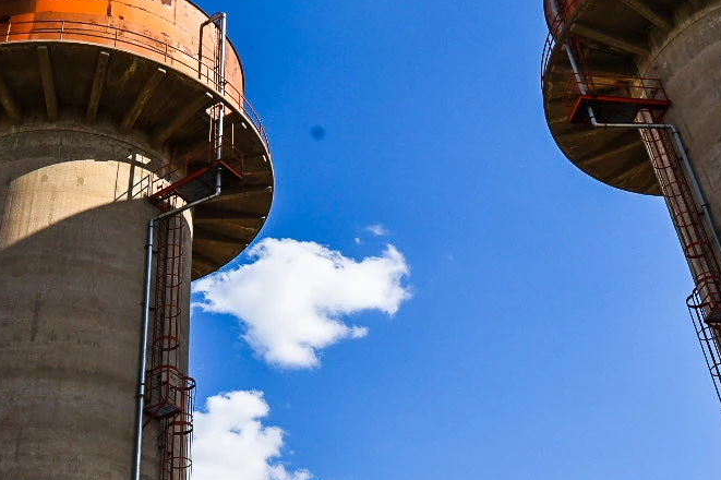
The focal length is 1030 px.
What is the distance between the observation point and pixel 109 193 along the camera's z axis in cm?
2277

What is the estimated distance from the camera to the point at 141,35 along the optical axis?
76.4ft

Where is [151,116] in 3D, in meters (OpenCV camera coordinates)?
(-4.90, -2.93, 24.10)

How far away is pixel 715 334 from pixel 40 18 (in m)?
15.7

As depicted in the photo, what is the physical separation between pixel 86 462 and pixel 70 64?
28.2ft

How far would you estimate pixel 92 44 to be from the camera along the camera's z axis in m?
22.3

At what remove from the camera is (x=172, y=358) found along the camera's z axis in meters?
22.6

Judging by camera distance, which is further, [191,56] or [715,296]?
[191,56]

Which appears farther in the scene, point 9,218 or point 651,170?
point 651,170

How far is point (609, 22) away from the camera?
75.8ft

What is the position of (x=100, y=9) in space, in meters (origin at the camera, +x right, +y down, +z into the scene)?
(-5.90, -5.27, 23.22)

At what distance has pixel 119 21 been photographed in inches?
913

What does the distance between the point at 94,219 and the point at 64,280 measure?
1.67 metres

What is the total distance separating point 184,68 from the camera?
23.7m

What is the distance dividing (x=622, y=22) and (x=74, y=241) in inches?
510

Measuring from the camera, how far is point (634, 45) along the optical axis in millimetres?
23450

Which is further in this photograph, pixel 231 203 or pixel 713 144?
pixel 231 203

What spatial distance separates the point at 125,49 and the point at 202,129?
2.94 metres

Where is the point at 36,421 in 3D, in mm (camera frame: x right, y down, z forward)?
(-5993, 3309, 19553)

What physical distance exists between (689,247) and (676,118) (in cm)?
289

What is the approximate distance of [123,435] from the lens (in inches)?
808
